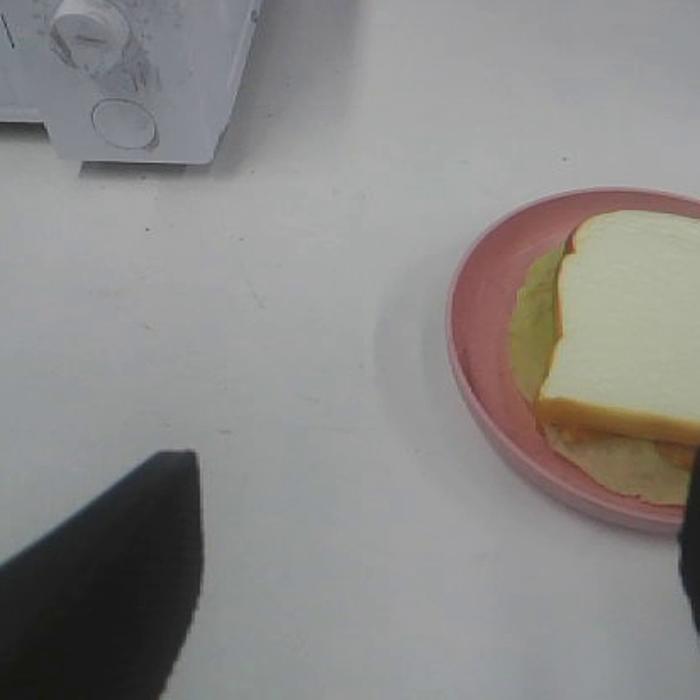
Lateral shift needed to align the end effector with the pink plate located at (487, 280) in millimetres? Answer in a sentence. Answer: I need to move sideways to line up with the pink plate located at (487, 280), and the move is 30 millimeters to the right.
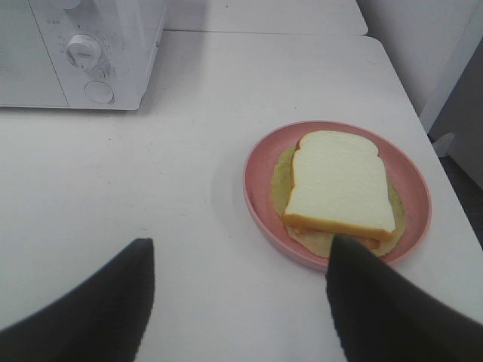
Lateral shift needed to align the end effector with the sandwich located at (339, 182) in millimetres? Answer in a sentence. Answer: I need to move sideways to line up with the sandwich located at (339, 182), and the move is 109 millimeters to the right.
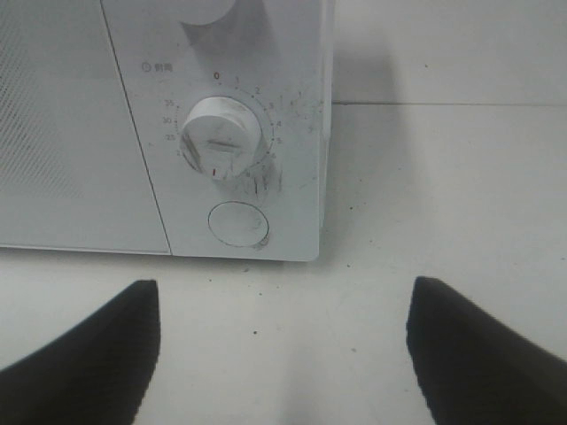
Lateral shift needed to align the end effector with the round button in millimetres? Answer in a sentence. Answer: I need to move sideways to line up with the round button, and the move is 25 millimeters to the left.
